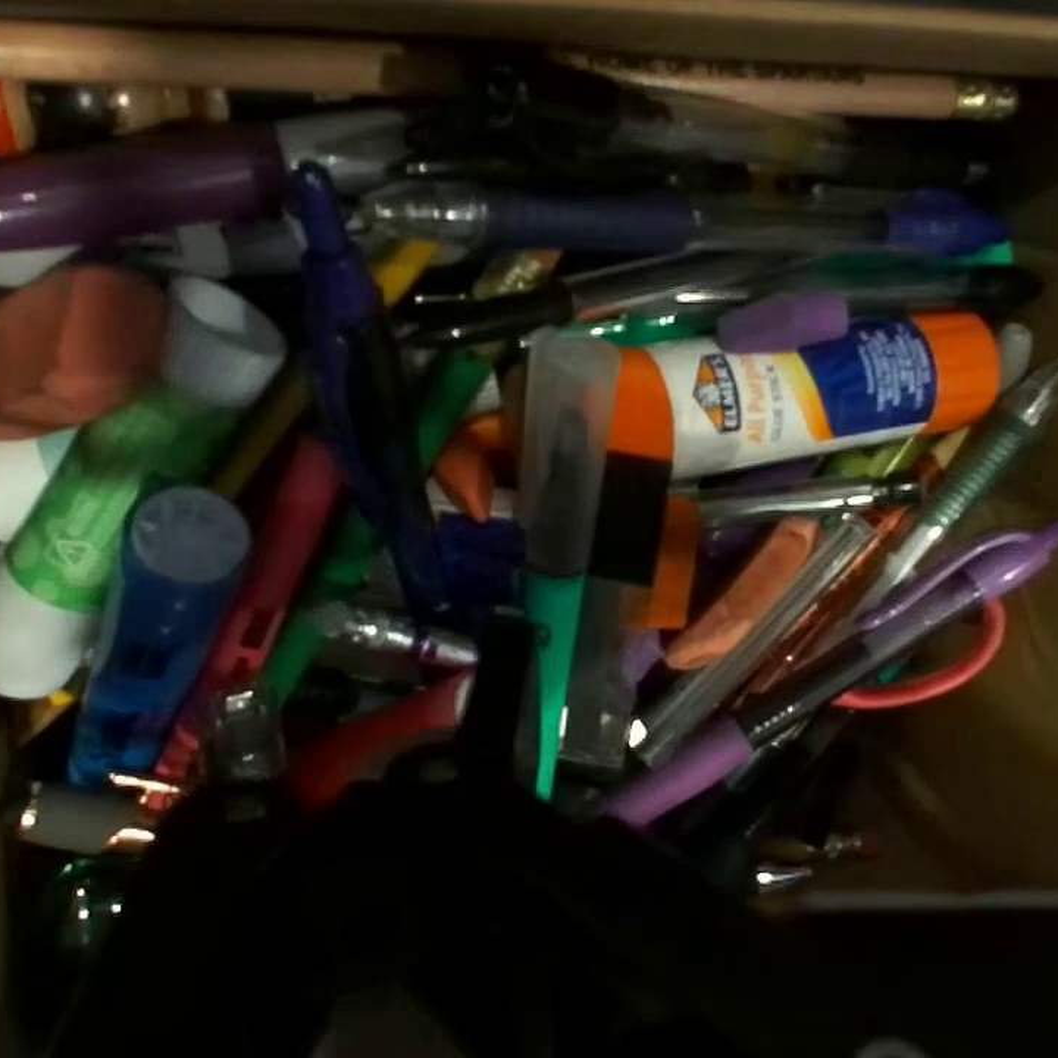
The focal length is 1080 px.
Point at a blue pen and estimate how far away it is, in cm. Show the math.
Position in the image: (354, 362)
Edge pixels: (320, 408), (408, 382)
Span in pixels = sqrt((408 - 320)^2 + (408 - 382)^2) = 92 px
Physical span ≈ 1.4 cm
Distance = focal length * physical span / span in pixels = 1080 * 1.4 / 92 = 16.4 cm
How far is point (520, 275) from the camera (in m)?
0.177
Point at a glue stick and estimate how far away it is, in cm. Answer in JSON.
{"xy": [753, 409], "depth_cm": 20.3}
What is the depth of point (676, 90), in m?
0.168
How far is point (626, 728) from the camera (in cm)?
21.2
